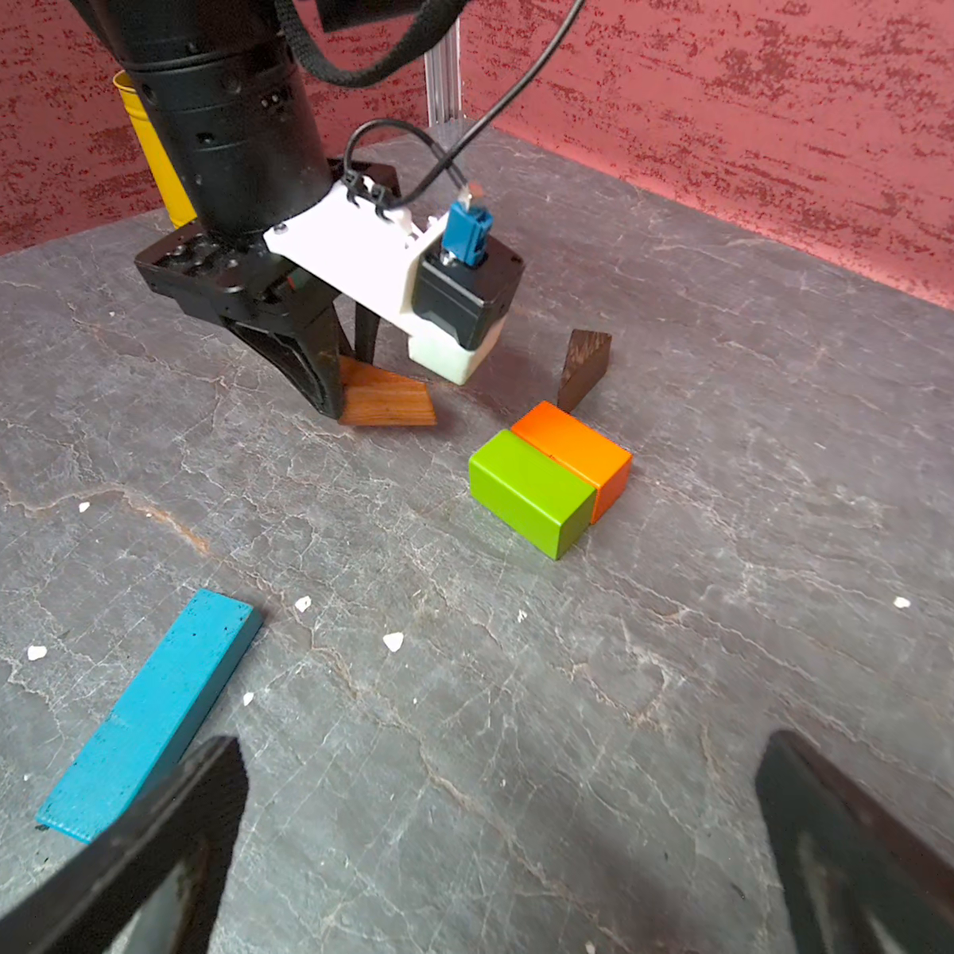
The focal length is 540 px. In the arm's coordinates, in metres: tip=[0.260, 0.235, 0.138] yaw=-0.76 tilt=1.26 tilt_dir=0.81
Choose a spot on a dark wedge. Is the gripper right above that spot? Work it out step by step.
Dark wedge: at (586, 366)
Spot straight below the gripper: (503, 909)
Offset right in the image: about 0.054 m
Offset up in the image: about 0.245 m
Image right, in the arm's axes = (cos(yaw), sin(yaw)) = (cos(-0.76), sin(-0.76)) = (0.725, -0.689)
Image up, in the arm's axes = (-sin(yaw), cos(yaw)) = (0.689, 0.725)
Move = offset right * image right + offset up * image up = 0.054 * (0.725, -0.689) + 0.245 * (0.689, 0.725) = (0.208, 0.140) m
New position = tip + move = (0.260, 0.235) + (0.208, 0.140) = (0.468, 0.375) m
Length of the move = sqrt(0.208^2 + 0.140^2) = 0.251 m
Lined up (within 0.02 m)? 0.251 >= 0.02, so no
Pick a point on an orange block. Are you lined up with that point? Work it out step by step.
Orange block: at (573, 450)
Spot straight below the gripper: (503, 909)
Offset right in the image: about 0.038 m
Offset up in the image: about 0.173 m
Image right, in the arm's axes = (cos(yaw), sin(yaw)) = (cos(-0.76), sin(-0.76)) = (0.725, -0.689)
Image up, in the arm's axes = (-sin(yaw), cos(yaw)) = (0.689, 0.725)
Move = offset right * image right + offset up * image up = 0.038 * (0.725, -0.689) + 0.173 * (0.689, 0.725) = (0.147, 0.099) m
New position = tip + move = (0.260, 0.235) + (0.147, 0.099) = (0.407, 0.334) m
Length of the move = sqrt(0.147^2 + 0.099^2) = 0.177 m
Lined up (within 0.02 m)? 0.177 >= 0.02, so no
